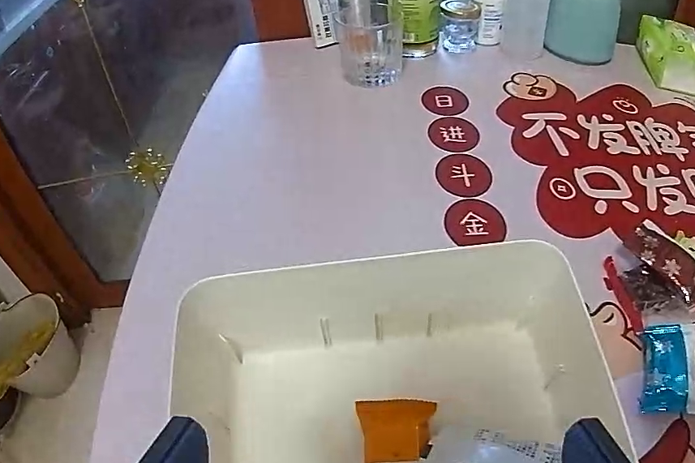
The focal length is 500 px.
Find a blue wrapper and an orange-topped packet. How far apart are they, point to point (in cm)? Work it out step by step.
Blue wrapper: at (667, 343), depth ≈ 32.2 cm
Orange-topped packet: at (397, 427), depth ≈ 30.2 cm
Difference in the image plane ≈ 20.6 cm
Depth difference = 32.2 − 30.2 = 2.0 cm
Total distance = √(difference in the image plane² + depth difference²) = √(20.6² + 2.0²) = 20.7 cm
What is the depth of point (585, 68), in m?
0.589
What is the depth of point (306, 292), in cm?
30.8
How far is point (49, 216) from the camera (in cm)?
95.2
